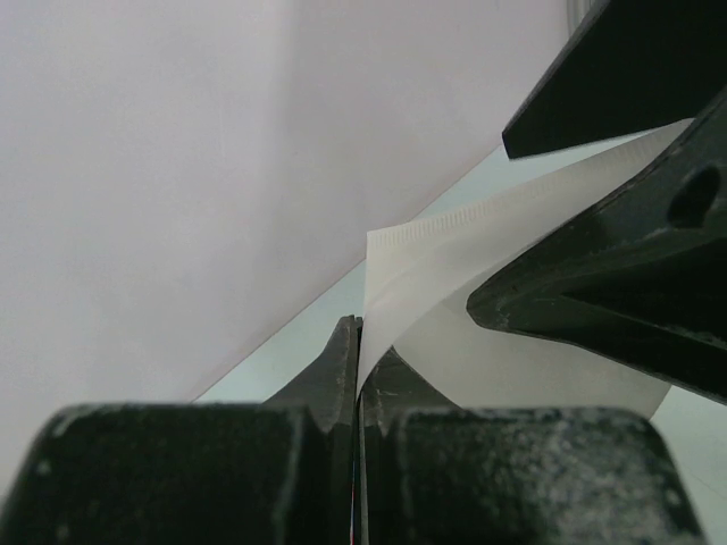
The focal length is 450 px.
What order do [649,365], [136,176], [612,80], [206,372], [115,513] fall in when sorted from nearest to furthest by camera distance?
[115,513], [649,365], [612,80], [136,176], [206,372]

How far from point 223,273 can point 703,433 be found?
0.596m

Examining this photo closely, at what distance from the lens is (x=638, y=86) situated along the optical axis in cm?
13.2

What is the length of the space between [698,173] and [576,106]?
0.287 ft

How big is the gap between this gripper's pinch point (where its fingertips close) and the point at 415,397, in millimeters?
67

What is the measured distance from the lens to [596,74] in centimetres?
13.3

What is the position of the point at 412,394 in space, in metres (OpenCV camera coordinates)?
(0.009, 0.023, 0.086)

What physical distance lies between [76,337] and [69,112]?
28.5 centimetres

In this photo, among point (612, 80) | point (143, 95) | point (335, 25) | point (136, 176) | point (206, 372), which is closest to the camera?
point (612, 80)

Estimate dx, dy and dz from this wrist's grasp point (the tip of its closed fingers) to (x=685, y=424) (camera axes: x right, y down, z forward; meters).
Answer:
(0.320, 0.130, 0.290)

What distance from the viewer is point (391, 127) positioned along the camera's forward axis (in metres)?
0.669

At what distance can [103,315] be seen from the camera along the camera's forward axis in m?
0.577

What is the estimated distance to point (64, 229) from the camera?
50.5cm

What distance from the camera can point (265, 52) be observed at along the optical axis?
52.7 cm

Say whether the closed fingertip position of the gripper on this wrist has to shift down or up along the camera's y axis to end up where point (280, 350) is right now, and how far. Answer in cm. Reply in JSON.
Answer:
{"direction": "down", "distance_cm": 10.1}

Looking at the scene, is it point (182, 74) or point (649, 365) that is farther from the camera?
point (182, 74)

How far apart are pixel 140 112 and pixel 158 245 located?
16.5 centimetres

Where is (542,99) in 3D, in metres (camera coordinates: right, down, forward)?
(0.057, -0.058, 0.145)

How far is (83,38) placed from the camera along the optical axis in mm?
433

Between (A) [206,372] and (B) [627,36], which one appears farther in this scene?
(A) [206,372]

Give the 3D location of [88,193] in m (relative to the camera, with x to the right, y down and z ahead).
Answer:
(-0.318, -0.094, 0.500)

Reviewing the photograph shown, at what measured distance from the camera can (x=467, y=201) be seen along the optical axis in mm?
744

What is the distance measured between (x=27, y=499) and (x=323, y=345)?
65.5 cm

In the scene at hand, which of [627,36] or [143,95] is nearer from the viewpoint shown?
[627,36]

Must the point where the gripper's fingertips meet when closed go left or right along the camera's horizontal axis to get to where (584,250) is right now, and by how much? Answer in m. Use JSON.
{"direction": "right", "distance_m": 0.046}

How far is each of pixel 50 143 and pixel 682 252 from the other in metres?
0.561

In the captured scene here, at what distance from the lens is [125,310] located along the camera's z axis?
0.589 metres
